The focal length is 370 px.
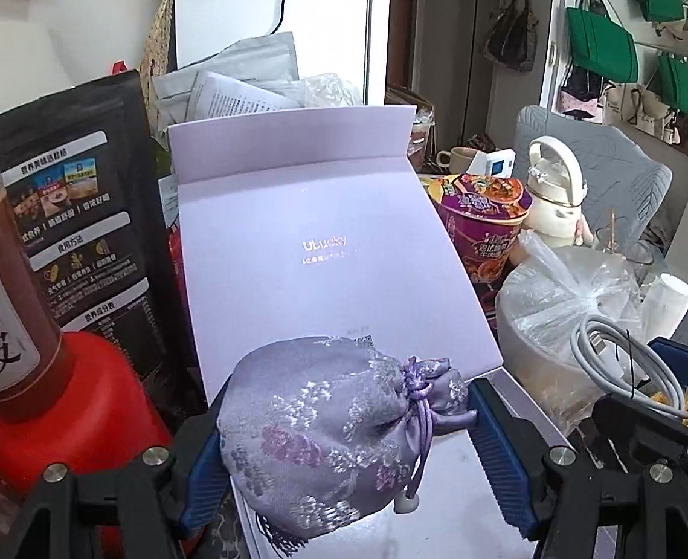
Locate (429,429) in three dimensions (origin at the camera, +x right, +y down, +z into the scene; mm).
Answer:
(22, 39, 90)

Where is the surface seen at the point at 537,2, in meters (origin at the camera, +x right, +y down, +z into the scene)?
(1.039, -1.518, 1.396)

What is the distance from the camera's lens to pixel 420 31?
2987 millimetres

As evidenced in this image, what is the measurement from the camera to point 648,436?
88mm

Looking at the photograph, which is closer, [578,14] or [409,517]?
[409,517]

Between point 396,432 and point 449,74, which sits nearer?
point 396,432

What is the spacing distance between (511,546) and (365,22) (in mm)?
974

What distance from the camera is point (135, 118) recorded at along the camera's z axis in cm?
19.2

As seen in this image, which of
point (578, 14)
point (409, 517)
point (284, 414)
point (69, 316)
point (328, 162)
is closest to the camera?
point (284, 414)

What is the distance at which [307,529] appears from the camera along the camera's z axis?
69mm

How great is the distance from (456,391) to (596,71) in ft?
6.45

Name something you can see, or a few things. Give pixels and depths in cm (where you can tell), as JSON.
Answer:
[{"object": "cable", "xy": [616, 358]}, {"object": "lilac brocade drawstring pouch", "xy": [320, 429], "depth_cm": 8.1}, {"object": "black pouch bag", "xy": [78, 212], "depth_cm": 18.3}]

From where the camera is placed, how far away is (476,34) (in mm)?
2336

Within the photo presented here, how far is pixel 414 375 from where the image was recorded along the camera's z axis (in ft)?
0.33

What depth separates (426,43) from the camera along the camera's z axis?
2.96m

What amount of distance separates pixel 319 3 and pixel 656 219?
185.9cm

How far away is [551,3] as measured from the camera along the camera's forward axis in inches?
49.22

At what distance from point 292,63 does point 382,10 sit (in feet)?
1.69
